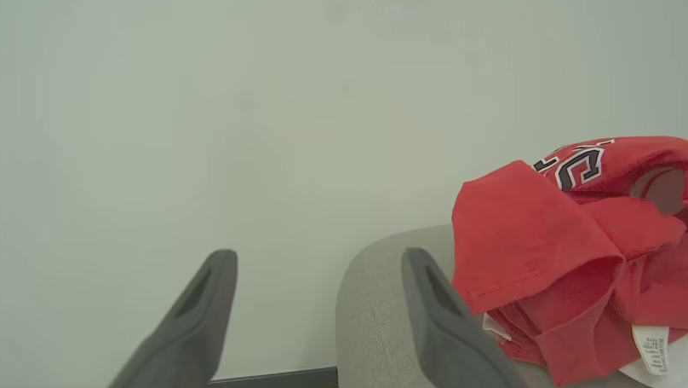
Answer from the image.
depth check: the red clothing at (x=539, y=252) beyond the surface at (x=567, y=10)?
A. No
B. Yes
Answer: A
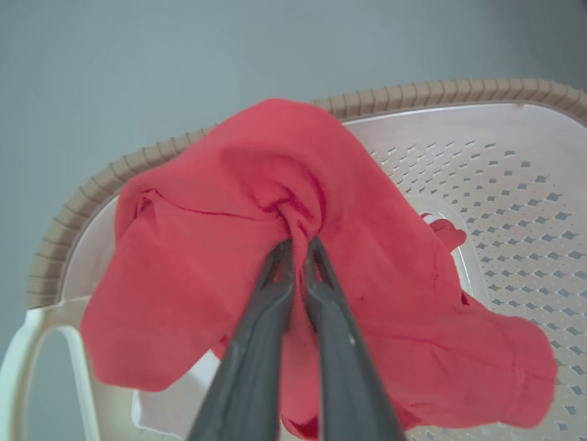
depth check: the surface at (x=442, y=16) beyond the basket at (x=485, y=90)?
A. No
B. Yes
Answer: B
